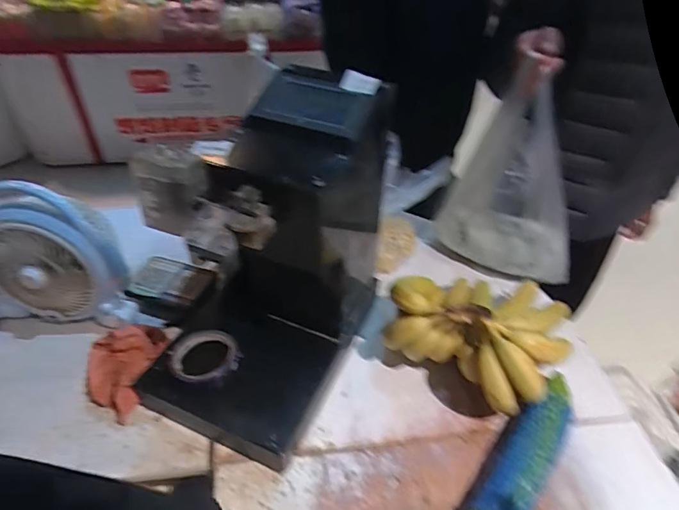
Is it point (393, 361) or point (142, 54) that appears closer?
point (393, 361)

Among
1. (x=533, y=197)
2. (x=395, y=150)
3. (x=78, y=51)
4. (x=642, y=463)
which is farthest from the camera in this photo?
(x=78, y=51)

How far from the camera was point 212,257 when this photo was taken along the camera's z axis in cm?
44.7

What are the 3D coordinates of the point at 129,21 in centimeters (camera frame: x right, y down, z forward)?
(-95.3, -105.8, 206.4)

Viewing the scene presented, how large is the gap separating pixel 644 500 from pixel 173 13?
7.120 feet

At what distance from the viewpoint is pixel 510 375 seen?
0.61m

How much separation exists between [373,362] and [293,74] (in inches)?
18.20

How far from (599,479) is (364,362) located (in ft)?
1.18

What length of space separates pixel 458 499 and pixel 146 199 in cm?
53.7

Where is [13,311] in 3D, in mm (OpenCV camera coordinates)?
(-560, 97, 781)

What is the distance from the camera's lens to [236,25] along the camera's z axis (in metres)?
1.83

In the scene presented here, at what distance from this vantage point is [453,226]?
89.7cm

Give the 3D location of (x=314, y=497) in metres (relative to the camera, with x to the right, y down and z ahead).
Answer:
(-0.033, 0.320, 0.600)

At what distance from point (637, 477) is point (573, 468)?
0.08 meters

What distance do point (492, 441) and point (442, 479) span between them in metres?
0.10

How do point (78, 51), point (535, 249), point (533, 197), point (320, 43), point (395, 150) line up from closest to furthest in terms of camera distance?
1. point (533, 197)
2. point (535, 249)
3. point (395, 150)
4. point (320, 43)
5. point (78, 51)

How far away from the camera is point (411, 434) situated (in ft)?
2.18

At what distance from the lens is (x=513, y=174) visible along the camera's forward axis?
0.74 m

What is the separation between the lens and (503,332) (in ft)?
2.00

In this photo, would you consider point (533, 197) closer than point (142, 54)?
Yes

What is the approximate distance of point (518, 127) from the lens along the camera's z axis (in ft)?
2.38

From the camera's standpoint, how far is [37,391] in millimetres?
715

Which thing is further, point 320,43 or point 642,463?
point 320,43
